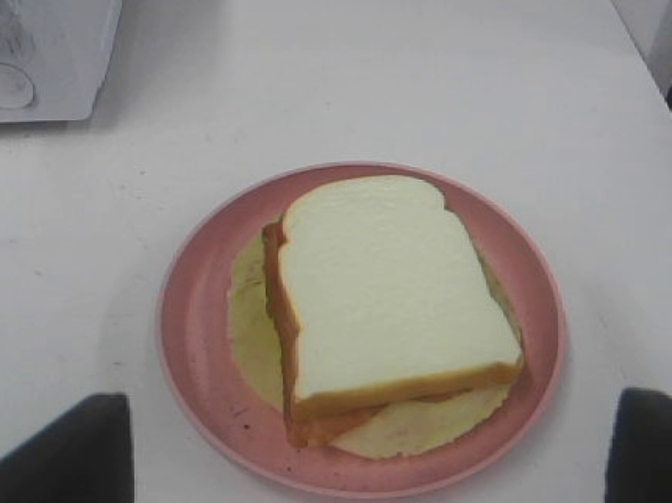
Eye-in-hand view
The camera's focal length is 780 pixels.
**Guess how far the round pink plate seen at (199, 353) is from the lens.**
40.2 centimetres from the camera.

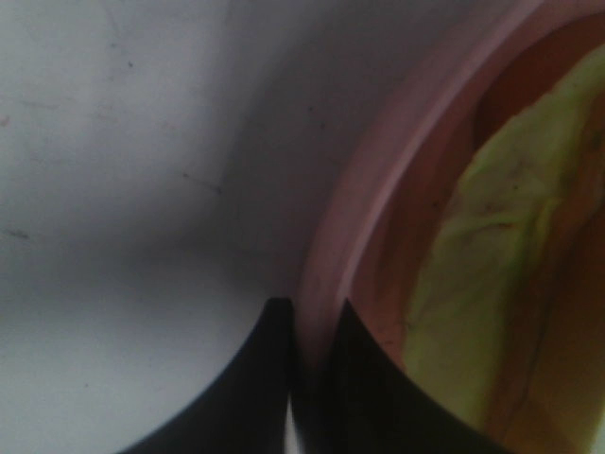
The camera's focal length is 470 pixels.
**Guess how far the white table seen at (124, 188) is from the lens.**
11.0 centimetres from the camera.

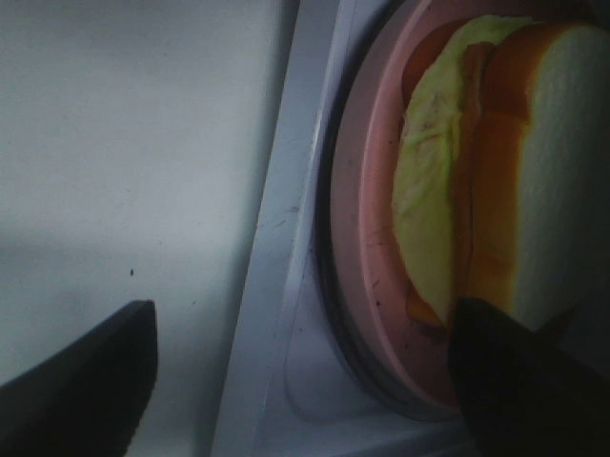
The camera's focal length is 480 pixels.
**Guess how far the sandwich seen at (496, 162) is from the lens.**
18.9 centimetres from the camera.

